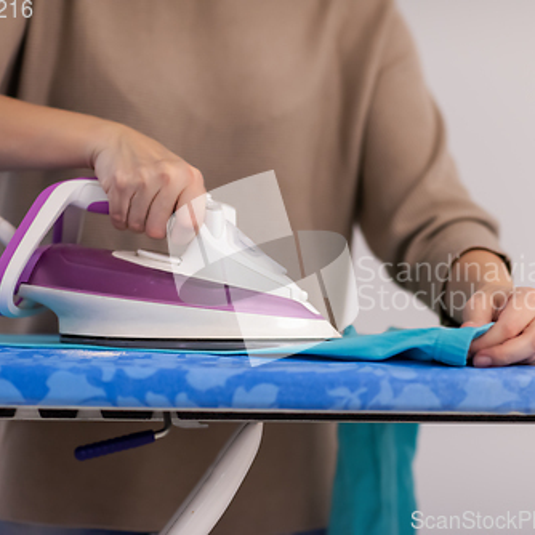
(1) Teleop here, how wide is the purple and white iron located at (148, 282) so I can set the jaws in cm? Roughly is fine.
Solution: 13 cm
(2) Along whichever side is longest, how long is the purple and white iron located at (148, 282) in cm? Roughly is fine.
Solution: 27 cm
(3) What distance is the purple and white iron located at (148, 282) from the camera at in cm? Roughly is fine.
Solution: 63 cm
